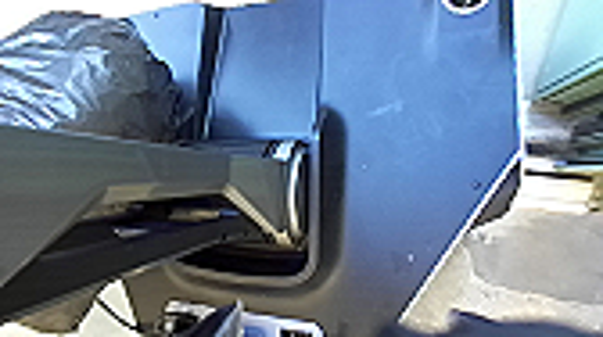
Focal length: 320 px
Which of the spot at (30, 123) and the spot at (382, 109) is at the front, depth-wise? The spot at (30, 123)
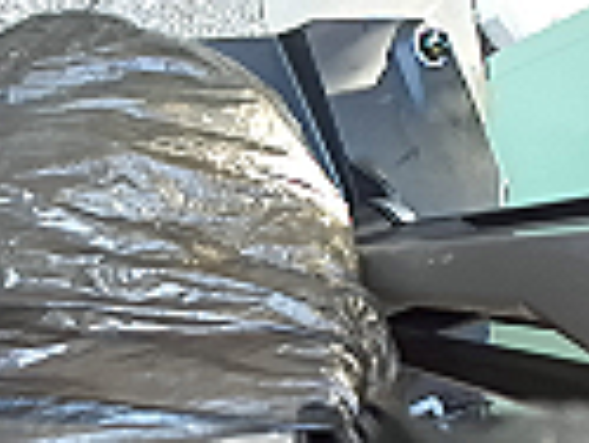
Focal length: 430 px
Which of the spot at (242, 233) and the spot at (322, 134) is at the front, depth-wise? The spot at (242, 233)
